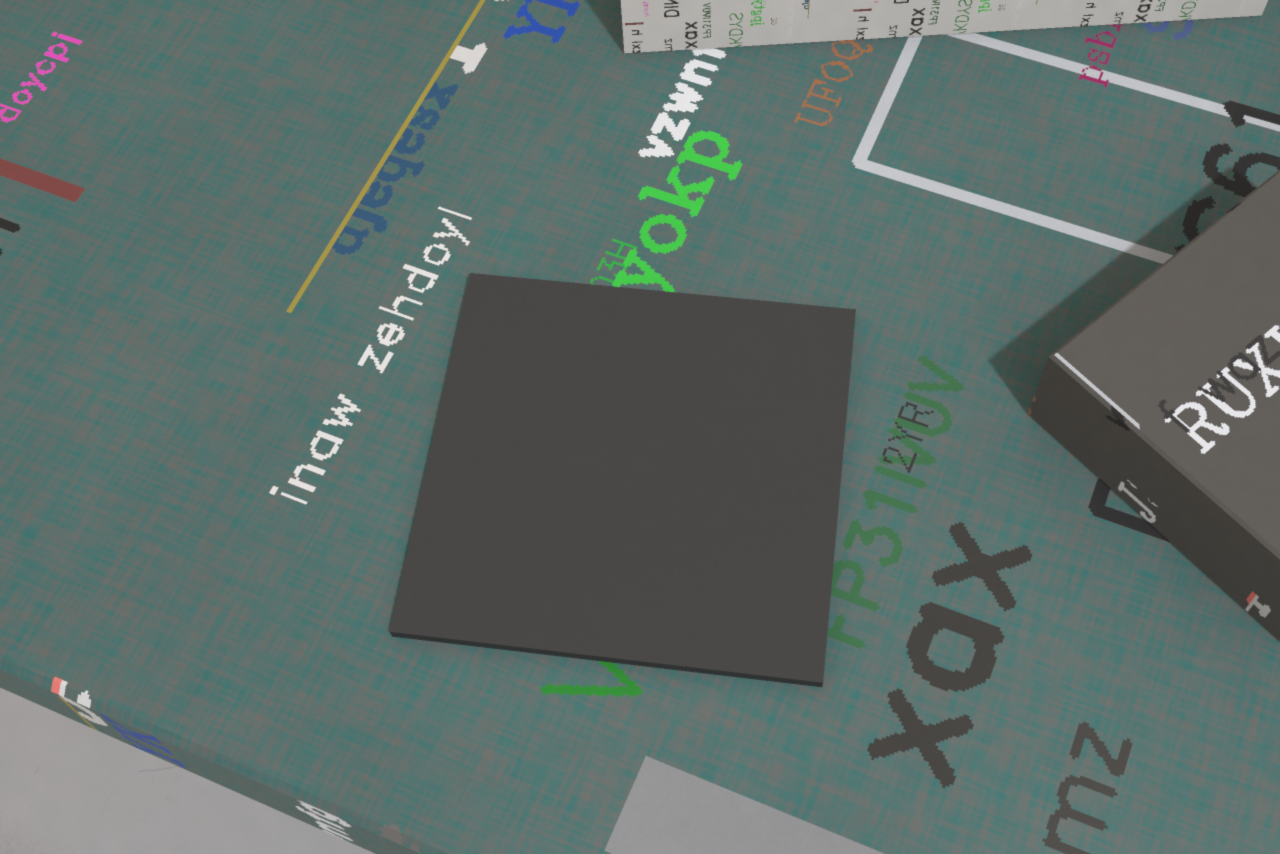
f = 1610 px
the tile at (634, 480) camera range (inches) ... 14.5
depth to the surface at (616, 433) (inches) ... 14.8
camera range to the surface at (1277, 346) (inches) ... 13.8
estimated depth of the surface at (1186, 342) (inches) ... 13.9
